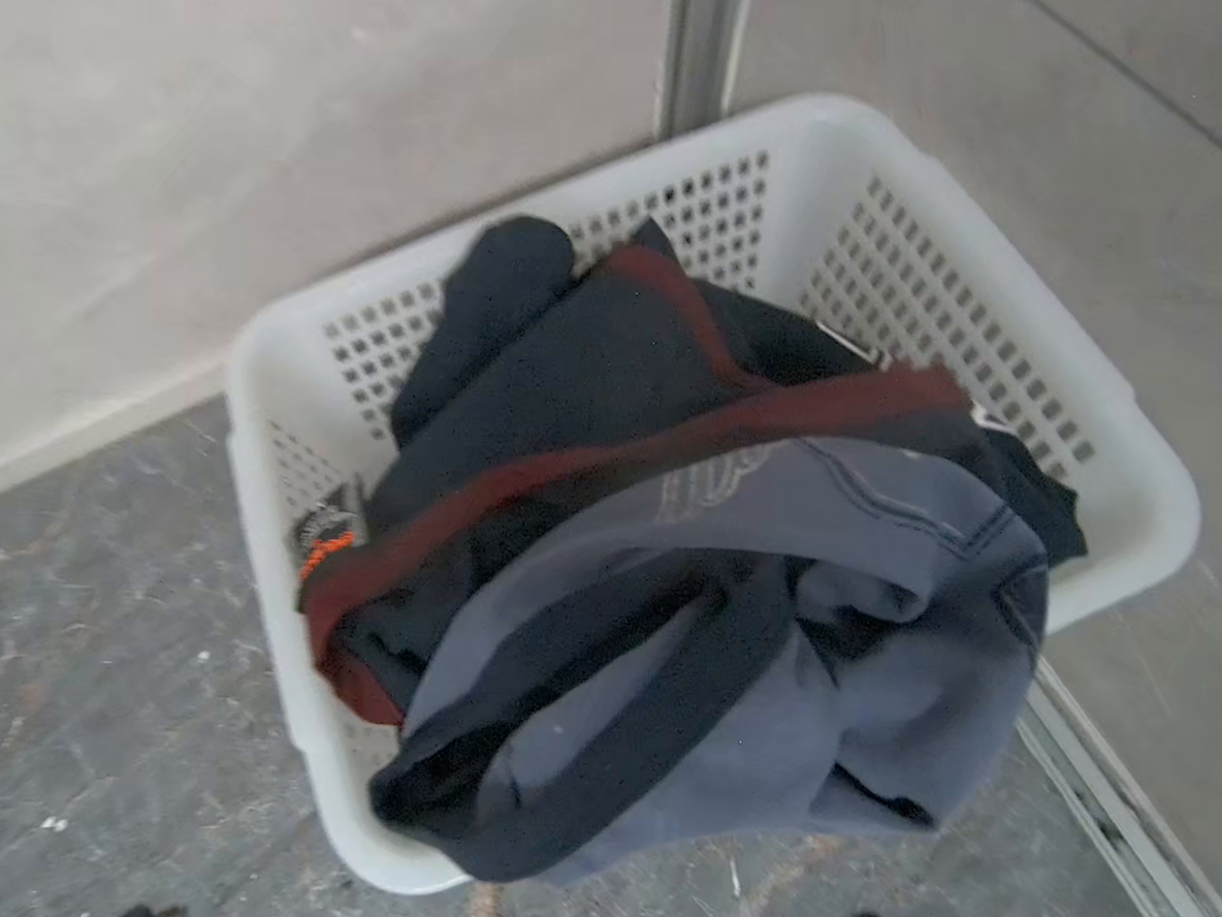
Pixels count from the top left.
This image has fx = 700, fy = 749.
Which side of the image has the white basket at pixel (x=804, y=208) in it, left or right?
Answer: right
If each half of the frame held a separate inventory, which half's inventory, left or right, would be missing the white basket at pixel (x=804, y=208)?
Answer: left
